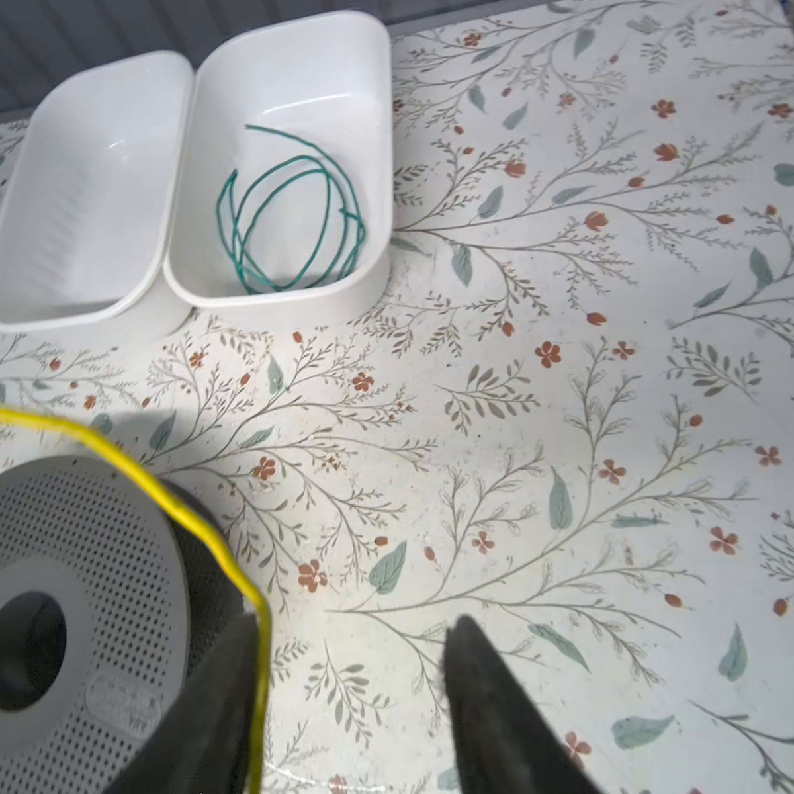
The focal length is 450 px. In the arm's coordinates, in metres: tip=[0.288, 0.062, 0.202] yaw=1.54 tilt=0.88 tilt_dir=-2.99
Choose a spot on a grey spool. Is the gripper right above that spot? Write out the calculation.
Grey spool: at (49, 566)
Spot straight below the gripper: (419, 605)
Gap right in the picture ~ -0.203 m
Gap up in the picture ~ 0.021 m
Picture right, in the arm's axes = (cos(yaw), sin(yaw)) = (cos(1.54), sin(1.54)) = (0.031, 1.000)
Picture up, in the arm's axes = (-sin(yaw), cos(yaw)) = (-1.000, 0.031)
Move = gap right * picture right + gap up * picture up = -0.203 * (0.031, 1.000) + 0.021 * (-1.000, 0.031) = (-0.027, -0.202) m
New position = tip + move = (0.288, 0.062) + (-0.027, -0.202) = (0.261, -0.140) m
Distance to move = sqrt((-0.027)**2 + (-0.202)**2) = 0.204 m
Lined up (within 0.02 m)? 0.204 >= 0.02, so no
